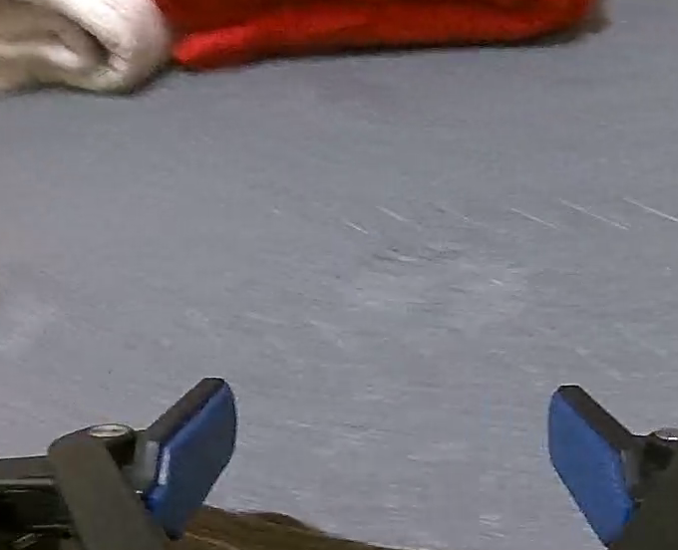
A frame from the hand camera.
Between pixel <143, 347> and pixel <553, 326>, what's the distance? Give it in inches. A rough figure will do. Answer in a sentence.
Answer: The distance separating pixel <143, 347> and pixel <553, 326> is roughly 12 in.
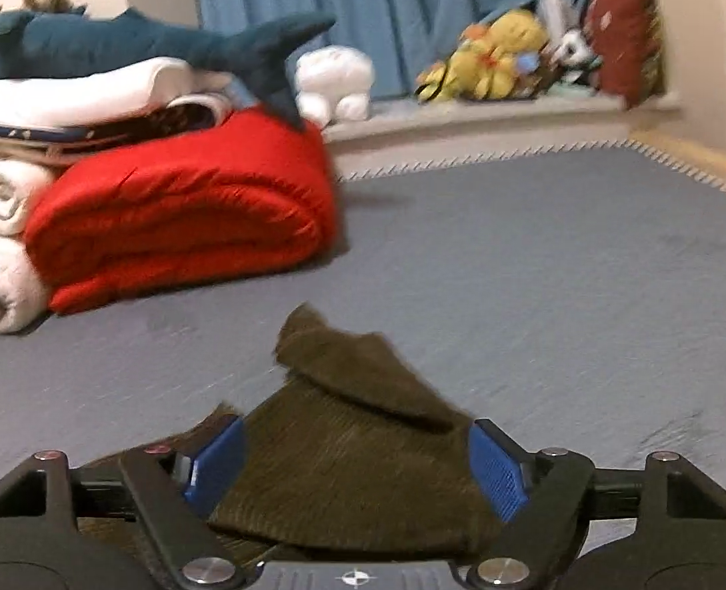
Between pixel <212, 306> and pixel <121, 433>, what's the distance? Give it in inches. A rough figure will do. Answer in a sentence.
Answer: The distance separating pixel <212, 306> and pixel <121, 433> is roughly 13 in.
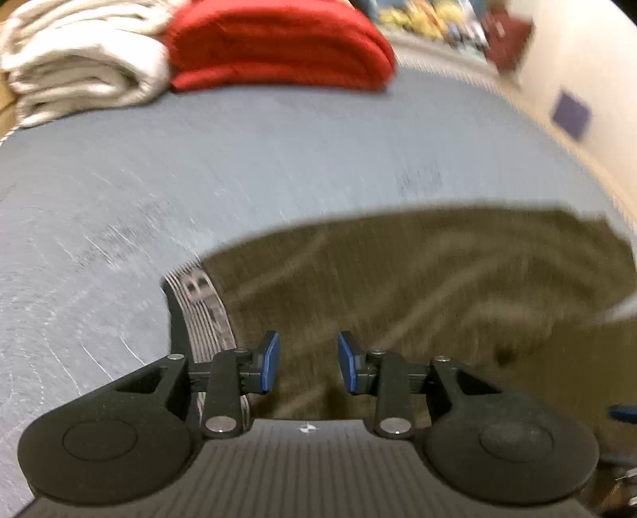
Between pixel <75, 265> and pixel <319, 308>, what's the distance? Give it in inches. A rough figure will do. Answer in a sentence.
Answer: The distance separating pixel <75, 265> and pixel <319, 308> is roughly 12 in.
